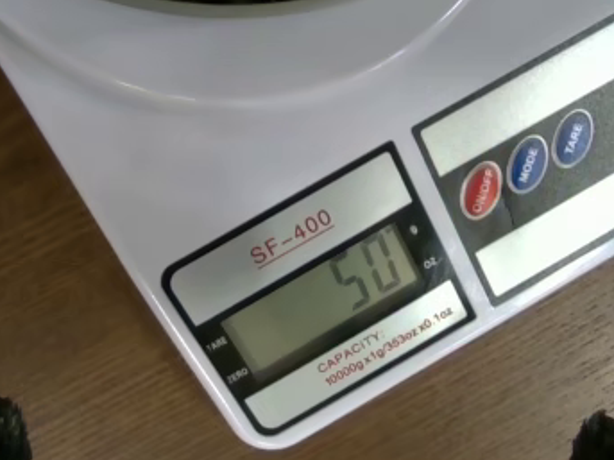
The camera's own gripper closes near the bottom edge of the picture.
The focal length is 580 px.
up or down, end-effector frame, gripper line to the scale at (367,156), how far
Report lengths in mm.
26 up
From the wrist camera, does the display at (367,274) show up left or right of the gripper?
right
Ignoring left-right and up-down, how far ahead of the fingers along the approach axis is the display at (367,274)? Report lengths in mm.
64
How far in the gripper's pointing direction does the scale lie beyond the fingertips? Report lengths in mm.
71
